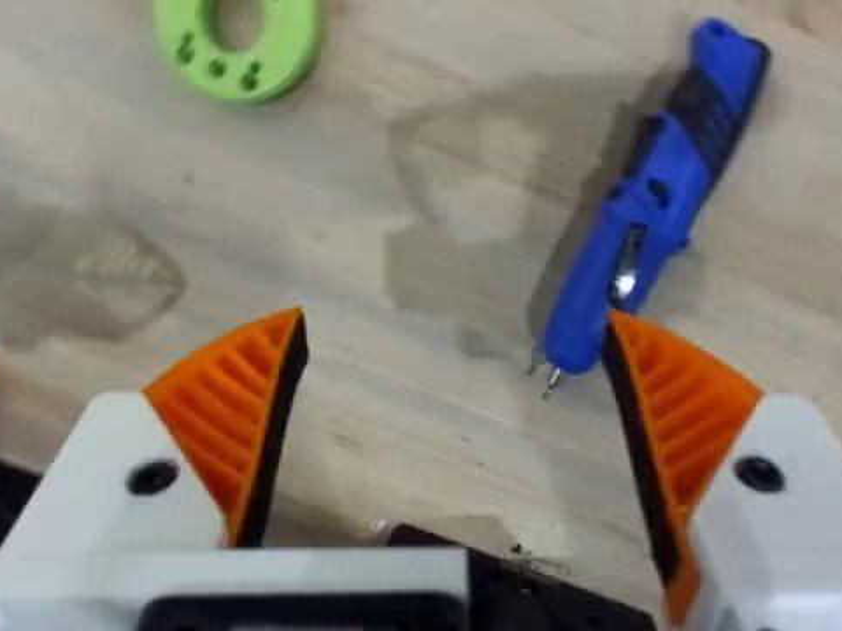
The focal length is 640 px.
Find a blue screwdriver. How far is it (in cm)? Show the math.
Position in the image: (688, 137)
Endpoints: (608, 197), (688, 237)
Span in pixels = √((688 - 608)² + (237 - 197)²) = 89 px
Actual span ≈ 4.8 cm
Distance = focal length × actual span / span in pixels = 640 × 4.8 / 89 = 34.5 cm
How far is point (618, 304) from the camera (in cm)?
34.9
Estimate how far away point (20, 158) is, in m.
0.395
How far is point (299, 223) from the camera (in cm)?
39.4
